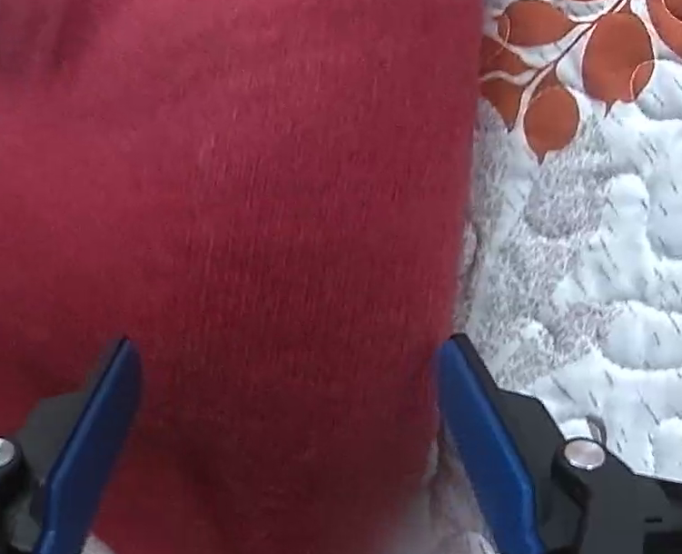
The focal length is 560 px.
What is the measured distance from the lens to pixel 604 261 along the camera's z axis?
14.3cm

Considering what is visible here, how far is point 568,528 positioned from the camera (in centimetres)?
7.1

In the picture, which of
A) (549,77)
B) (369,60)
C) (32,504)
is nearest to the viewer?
(32,504)

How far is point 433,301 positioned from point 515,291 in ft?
0.11

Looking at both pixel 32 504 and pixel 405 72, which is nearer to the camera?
pixel 32 504

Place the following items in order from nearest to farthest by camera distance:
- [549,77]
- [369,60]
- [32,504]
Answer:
[32,504] → [369,60] → [549,77]

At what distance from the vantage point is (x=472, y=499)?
16.0 cm

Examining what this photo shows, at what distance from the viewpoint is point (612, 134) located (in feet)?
0.46

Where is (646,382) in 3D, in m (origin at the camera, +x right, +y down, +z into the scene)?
(0.083, 0.031, 0.135)

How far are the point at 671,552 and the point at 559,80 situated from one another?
0.425 ft

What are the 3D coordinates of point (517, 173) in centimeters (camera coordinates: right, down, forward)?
(5.2, -2.9, 15.7)

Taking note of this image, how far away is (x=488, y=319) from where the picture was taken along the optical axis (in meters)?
0.16

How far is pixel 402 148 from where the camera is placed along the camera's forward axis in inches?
5.22

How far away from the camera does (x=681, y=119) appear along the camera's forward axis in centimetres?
13.1

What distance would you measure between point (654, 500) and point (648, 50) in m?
0.12

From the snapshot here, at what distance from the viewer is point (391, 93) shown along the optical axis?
131 mm

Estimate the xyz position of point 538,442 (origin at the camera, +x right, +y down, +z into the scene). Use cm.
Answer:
(3.3, 2.8, 8.8)

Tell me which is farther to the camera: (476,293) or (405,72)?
(476,293)

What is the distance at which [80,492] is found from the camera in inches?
3.08

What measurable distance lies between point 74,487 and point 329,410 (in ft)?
0.23

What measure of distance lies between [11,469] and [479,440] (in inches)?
3.10

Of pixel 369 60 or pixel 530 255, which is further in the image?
pixel 530 255
